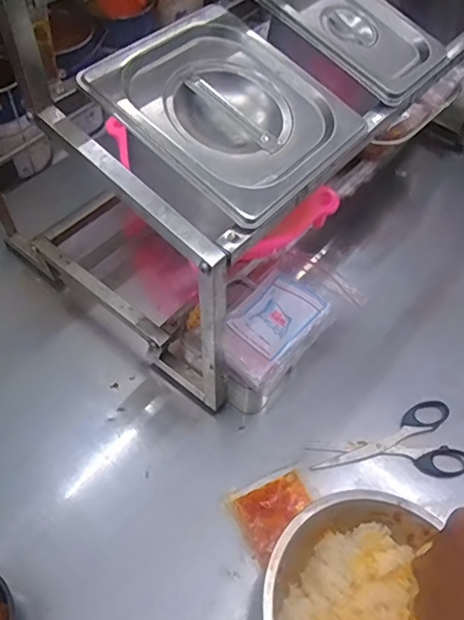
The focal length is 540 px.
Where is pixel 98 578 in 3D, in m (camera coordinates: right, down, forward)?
(-0.115, 0.233, 0.468)

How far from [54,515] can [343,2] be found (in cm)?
55.8

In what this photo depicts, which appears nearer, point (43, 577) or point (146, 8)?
point (43, 577)

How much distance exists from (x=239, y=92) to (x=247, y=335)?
0.693 ft

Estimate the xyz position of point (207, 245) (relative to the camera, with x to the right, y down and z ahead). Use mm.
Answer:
(-17, -44, 369)

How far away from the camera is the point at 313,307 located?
0.52 m

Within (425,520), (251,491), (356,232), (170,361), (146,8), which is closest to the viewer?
(425,520)

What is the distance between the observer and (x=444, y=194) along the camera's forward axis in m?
0.81

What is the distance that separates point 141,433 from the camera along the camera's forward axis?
1.722 ft

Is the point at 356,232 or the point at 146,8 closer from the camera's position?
the point at 356,232

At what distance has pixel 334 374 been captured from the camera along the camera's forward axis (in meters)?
0.58

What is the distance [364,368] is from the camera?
581 mm

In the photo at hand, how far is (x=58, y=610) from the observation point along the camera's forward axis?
45.4 cm

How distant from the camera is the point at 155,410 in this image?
1.789 ft

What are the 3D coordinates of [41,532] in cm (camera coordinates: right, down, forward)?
(-17.3, 20.2, 48.9)

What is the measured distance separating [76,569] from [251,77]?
448mm

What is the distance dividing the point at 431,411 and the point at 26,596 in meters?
0.41

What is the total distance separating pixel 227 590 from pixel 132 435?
164mm

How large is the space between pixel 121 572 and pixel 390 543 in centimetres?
23.1

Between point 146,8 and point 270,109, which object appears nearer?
point 270,109

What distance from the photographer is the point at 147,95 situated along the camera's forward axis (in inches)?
16.51

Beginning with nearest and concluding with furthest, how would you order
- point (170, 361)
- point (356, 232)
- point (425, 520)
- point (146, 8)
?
point (425, 520) < point (170, 361) < point (356, 232) < point (146, 8)

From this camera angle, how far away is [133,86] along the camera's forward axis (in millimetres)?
413
